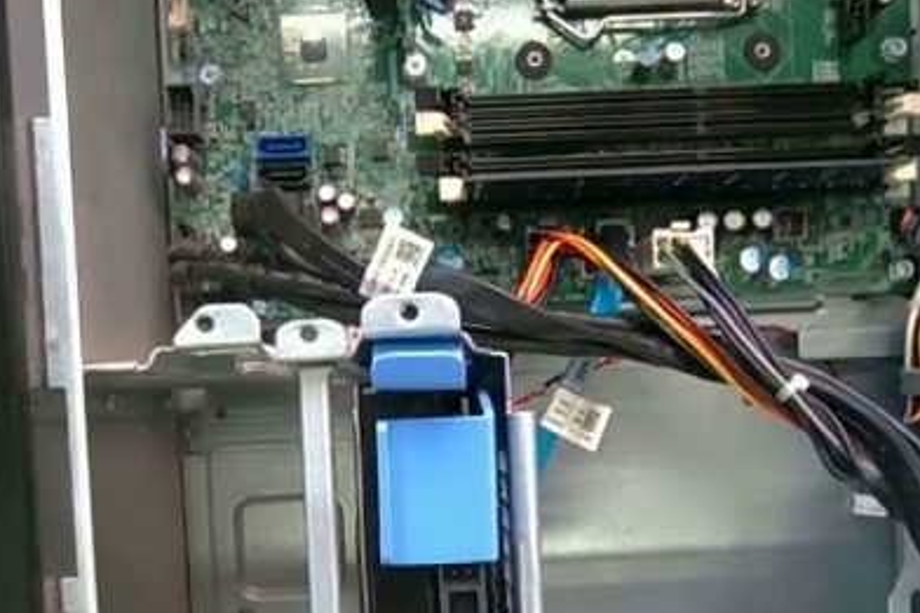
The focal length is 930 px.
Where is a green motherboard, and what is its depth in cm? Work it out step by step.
Pixel: (280, 50)
Edge pixels: (165, 86), (907, 86)
Apparent size = 907 - 165 = 742 px
Physical size ≈ 23.7 cm
Distance from the camera = focal length × physical size / apparent size = 930 × 23.7 / 742 = 29.7 cm
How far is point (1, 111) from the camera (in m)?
0.146
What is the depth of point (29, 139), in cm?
15.1
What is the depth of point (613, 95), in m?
0.295
